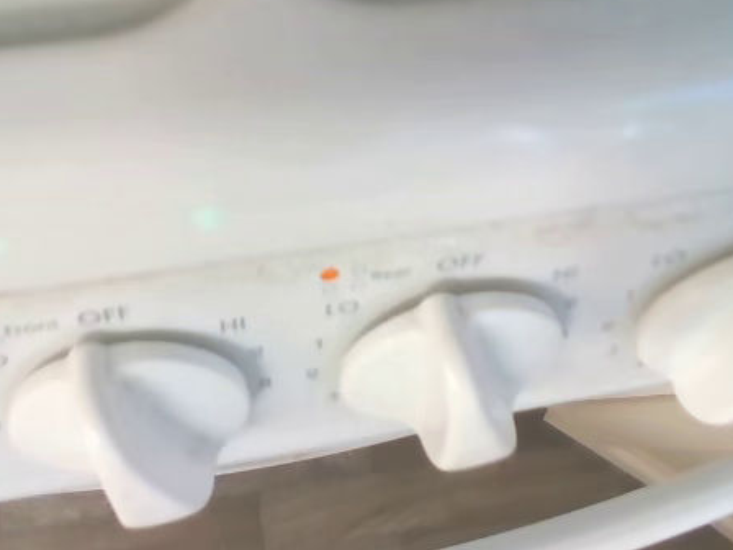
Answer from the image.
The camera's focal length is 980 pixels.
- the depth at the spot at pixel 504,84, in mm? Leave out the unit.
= 164
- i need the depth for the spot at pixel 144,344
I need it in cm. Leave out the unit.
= 19.0
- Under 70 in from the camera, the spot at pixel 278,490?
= yes
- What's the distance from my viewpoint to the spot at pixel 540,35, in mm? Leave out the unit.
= 166
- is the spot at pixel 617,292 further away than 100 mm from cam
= yes
